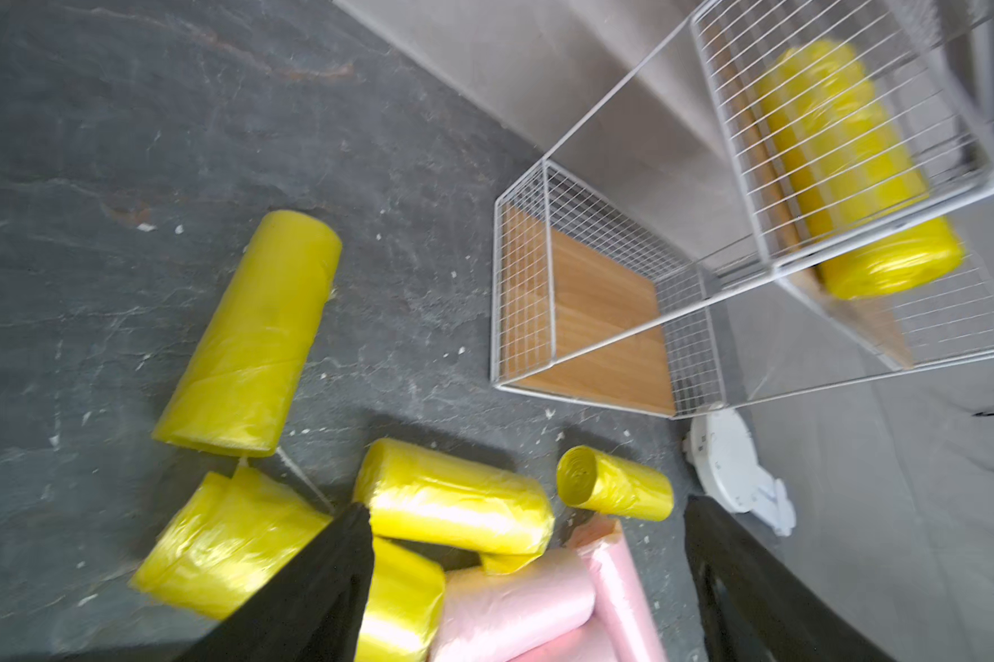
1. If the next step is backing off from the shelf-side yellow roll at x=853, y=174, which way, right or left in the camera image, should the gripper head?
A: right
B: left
B
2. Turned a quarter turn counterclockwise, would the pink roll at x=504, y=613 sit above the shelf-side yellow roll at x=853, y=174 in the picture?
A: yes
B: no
B
